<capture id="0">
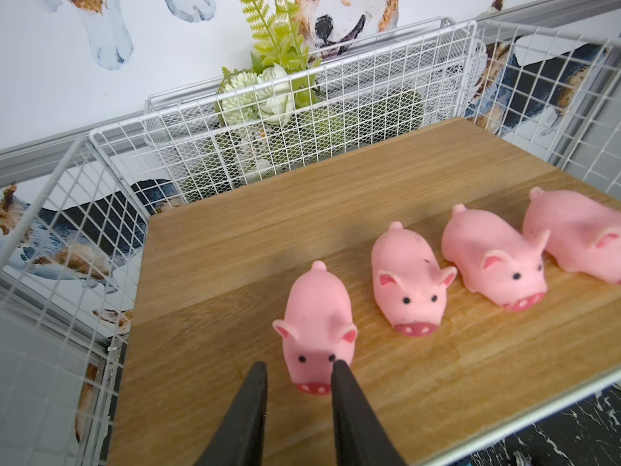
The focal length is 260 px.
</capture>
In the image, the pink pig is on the right.
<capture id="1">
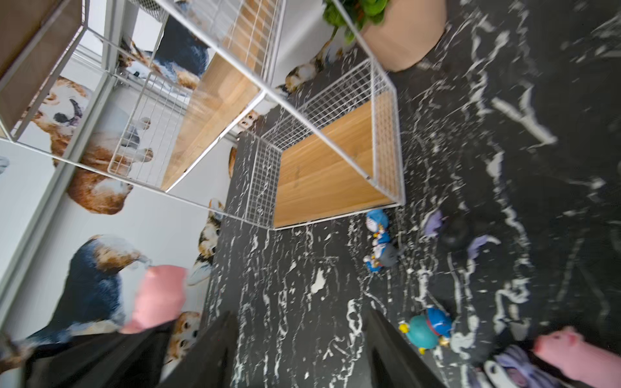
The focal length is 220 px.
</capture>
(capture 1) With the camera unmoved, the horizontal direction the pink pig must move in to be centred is right.
